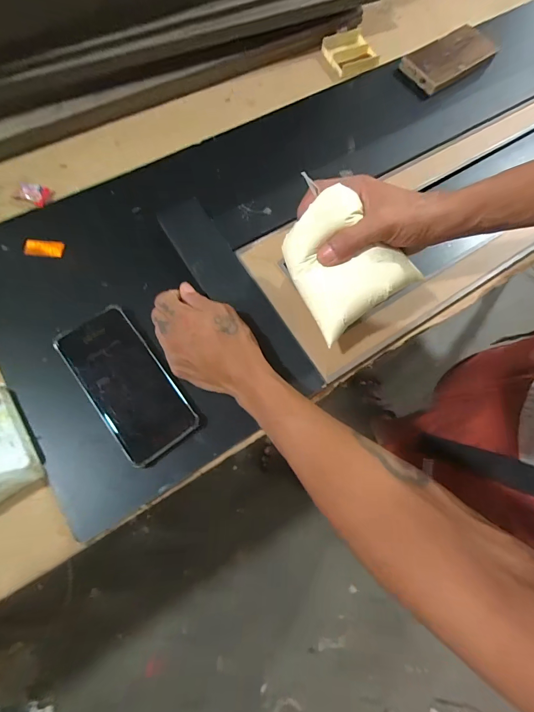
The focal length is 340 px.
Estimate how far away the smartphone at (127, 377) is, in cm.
35.2
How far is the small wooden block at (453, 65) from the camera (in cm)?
55.6
